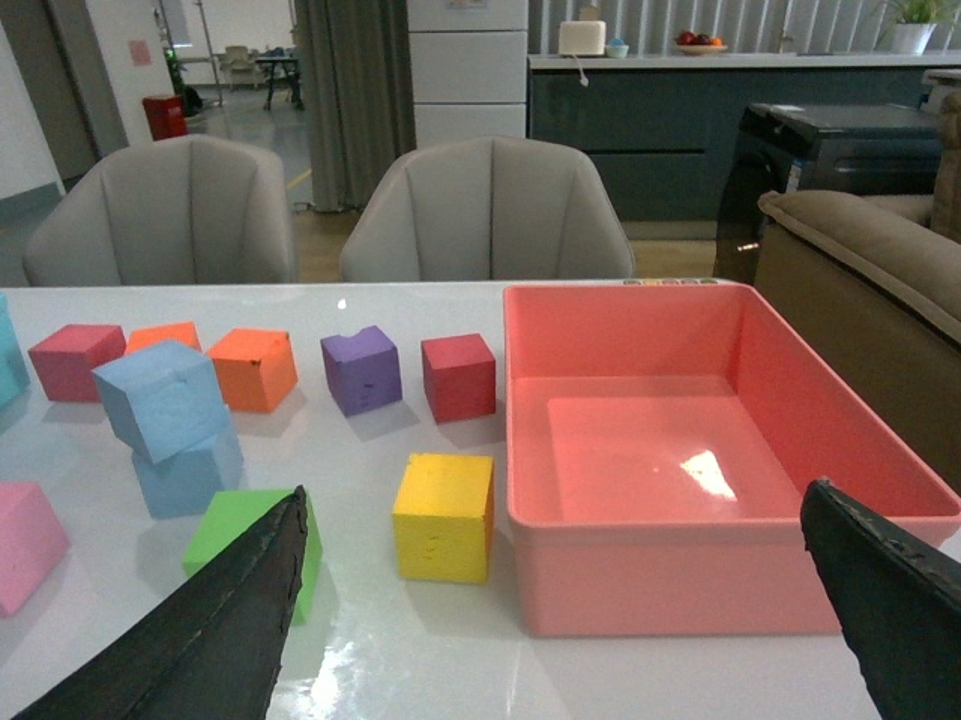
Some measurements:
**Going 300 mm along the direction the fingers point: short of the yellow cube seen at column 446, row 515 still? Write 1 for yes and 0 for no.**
0

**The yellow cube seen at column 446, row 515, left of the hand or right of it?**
left

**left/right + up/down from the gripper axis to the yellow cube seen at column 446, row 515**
left: 31 mm / down: 200 mm

